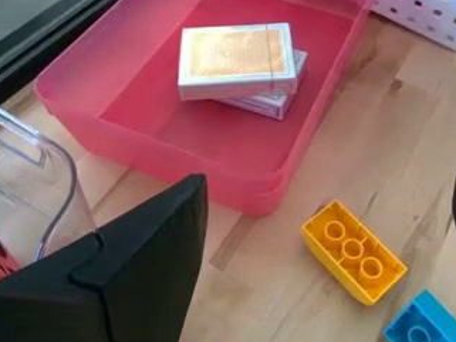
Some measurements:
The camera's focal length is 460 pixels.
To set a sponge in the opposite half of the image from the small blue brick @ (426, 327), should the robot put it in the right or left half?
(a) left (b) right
a
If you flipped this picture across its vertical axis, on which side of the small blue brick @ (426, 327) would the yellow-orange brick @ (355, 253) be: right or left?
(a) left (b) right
b
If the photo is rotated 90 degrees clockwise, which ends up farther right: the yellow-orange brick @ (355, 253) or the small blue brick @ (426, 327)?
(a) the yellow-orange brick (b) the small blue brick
a
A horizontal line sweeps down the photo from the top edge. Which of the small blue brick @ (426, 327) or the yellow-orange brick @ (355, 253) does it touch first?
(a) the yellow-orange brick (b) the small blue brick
a
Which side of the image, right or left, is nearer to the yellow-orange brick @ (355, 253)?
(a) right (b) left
a
